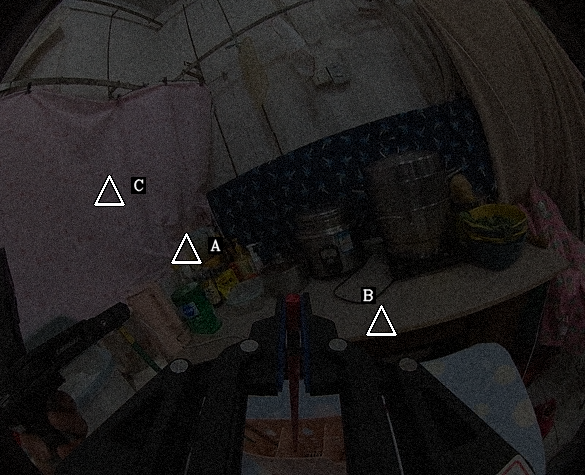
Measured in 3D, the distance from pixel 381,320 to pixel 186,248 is 913 mm.
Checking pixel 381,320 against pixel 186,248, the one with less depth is pixel 381,320.
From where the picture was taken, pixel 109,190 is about 625 mm away.
